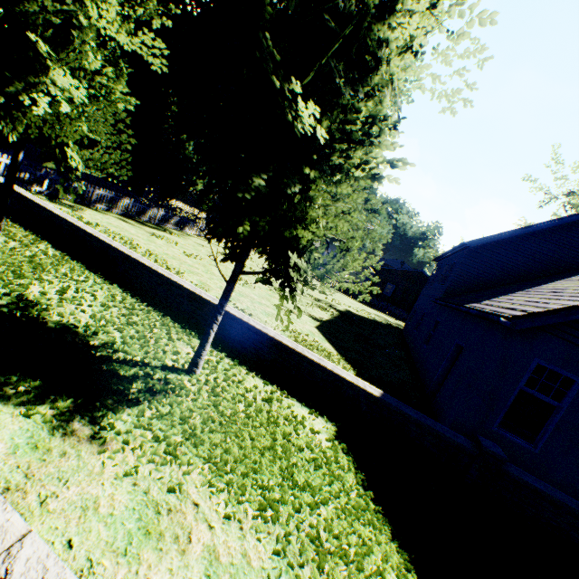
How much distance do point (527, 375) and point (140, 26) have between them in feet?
99.1

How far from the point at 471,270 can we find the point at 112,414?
58.1ft

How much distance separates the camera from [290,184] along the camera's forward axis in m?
3.30

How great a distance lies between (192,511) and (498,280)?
58.7ft

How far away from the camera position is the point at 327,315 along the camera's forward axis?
675 inches

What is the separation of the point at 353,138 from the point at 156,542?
4.87 metres

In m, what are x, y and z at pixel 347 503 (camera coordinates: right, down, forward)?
(0.80, 2.94, 3.98)

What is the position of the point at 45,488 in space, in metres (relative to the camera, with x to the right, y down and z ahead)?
(-2.22, 1.82, 2.63)

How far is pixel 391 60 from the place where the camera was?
4008 millimetres

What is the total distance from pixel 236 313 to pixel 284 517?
14.8ft

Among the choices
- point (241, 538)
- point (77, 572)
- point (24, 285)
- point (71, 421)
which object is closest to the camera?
point (77, 572)

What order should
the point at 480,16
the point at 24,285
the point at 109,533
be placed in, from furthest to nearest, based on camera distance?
the point at 24,285 → the point at 480,16 → the point at 109,533

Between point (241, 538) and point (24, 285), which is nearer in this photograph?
point (241, 538)

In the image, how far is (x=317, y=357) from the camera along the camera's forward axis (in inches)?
260

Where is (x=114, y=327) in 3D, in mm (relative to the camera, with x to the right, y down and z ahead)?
(-3456, 741, 5715)

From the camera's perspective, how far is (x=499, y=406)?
23.6 ft

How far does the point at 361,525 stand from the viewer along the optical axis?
12.4ft

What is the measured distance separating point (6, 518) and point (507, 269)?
19.5m

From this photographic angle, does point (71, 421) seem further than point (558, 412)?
No

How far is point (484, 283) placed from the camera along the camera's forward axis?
1590 centimetres

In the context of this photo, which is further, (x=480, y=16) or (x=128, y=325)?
(x=128, y=325)

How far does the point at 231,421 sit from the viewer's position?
4520mm

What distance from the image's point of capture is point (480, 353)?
7887 mm
